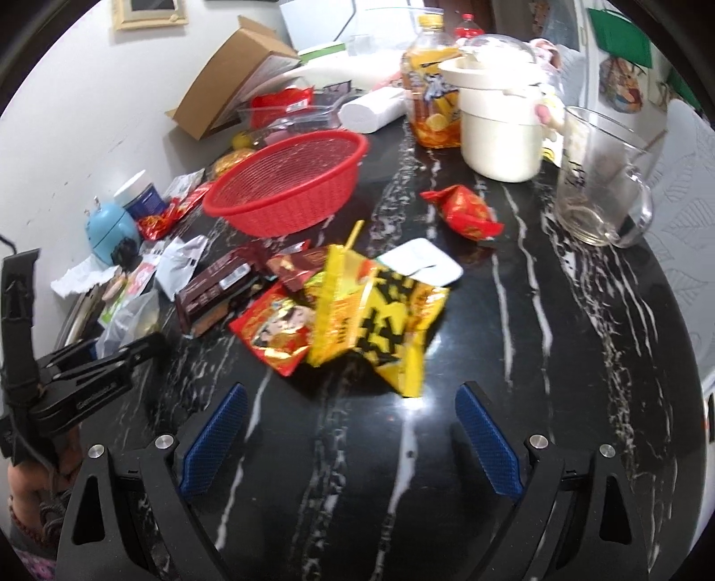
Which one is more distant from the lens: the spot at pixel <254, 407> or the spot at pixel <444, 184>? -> spot at pixel <444, 184>
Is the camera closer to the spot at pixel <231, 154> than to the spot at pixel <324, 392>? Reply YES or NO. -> NO
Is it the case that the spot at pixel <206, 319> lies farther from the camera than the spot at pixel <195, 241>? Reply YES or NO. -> NO
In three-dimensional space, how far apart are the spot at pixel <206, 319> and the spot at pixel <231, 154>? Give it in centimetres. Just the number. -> 39.1
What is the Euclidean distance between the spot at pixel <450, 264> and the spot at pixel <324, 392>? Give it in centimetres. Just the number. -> 12.1
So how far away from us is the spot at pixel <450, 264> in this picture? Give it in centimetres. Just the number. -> 18.5
